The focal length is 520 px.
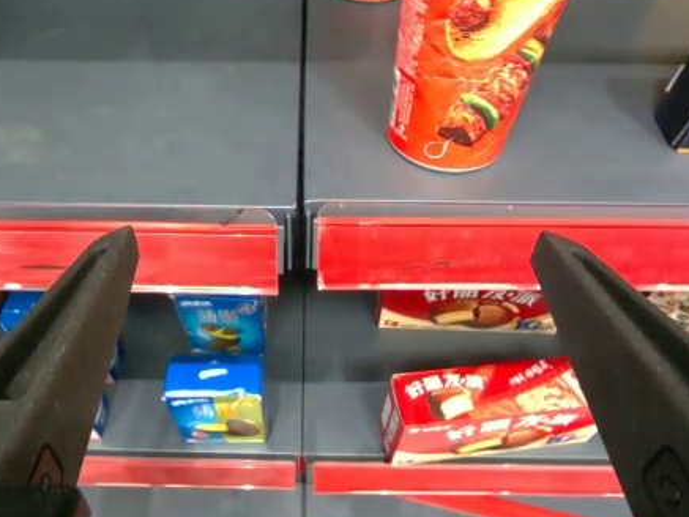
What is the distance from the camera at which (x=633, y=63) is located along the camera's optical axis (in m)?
0.355

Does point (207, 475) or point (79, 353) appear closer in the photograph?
point (79, 353)

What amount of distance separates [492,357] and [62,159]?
0.538 metres

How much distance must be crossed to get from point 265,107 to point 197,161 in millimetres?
60

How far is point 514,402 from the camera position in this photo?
0.522 meters

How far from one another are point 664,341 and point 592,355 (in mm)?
15

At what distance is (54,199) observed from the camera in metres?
0.264

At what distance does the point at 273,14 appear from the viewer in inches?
14.98

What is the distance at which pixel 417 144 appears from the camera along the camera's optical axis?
10.94 inches

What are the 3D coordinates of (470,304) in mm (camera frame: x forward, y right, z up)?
(643, 152, -57)

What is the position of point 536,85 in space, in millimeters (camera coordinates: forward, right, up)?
(336, 120, 109)

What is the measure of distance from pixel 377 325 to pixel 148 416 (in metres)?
0.301

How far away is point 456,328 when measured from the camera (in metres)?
0.677

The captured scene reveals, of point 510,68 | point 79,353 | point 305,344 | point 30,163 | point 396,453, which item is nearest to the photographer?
point 79,353

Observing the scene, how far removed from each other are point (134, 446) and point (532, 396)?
1.408 feet

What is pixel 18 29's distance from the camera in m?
0.370

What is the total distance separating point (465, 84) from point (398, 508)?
722 mm

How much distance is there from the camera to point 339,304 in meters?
0.690

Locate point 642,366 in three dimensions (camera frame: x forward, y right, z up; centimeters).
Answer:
(9.1, 5.0, -1.8)

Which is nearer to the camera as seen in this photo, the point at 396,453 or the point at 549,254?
the point at 549,254

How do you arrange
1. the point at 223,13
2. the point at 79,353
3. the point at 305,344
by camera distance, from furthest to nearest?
the point at 305,344
the point at 223,13
the point at 79,353

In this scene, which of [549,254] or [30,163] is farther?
[30,163]

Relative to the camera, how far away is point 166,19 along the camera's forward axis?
0.378 meters
